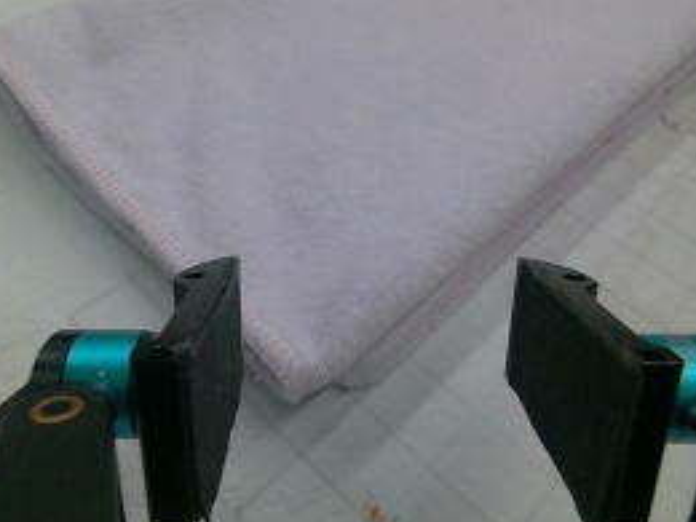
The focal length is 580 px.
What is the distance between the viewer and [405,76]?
0.691 feet

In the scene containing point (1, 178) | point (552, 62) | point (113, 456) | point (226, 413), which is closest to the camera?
point (113, 456)

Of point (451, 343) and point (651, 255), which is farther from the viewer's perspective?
point (651, 255)

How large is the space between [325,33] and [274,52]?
23mm

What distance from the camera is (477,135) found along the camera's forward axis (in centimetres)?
19.4

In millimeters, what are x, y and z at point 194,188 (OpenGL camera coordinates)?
(-46, 21, -171)

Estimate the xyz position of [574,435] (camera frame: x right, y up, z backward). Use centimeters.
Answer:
(3.1, -2.4, -8.2)

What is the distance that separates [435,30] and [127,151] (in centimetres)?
12.6

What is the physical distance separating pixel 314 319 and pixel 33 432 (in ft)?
0.286

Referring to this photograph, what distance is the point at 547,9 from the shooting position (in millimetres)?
239

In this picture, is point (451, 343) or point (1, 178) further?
point (1, 178)

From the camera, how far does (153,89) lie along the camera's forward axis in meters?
0.197

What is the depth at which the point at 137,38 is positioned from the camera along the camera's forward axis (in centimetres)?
21.0

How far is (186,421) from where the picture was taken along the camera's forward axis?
7.0 cm

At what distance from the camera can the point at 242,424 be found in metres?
0.141

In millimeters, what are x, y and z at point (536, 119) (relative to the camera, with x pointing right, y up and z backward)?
(63, 48, -200)

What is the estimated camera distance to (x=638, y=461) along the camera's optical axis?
0.235ft

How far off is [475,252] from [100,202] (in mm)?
112

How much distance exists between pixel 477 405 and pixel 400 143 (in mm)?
86

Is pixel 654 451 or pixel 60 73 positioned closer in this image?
pixel 654 451

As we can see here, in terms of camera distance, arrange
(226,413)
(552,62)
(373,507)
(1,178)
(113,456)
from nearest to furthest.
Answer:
(113,456), (226,413), (373,507), (1,178), (552,62)

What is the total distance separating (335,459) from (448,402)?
33 mm

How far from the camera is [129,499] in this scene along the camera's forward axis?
12.5 centimetres
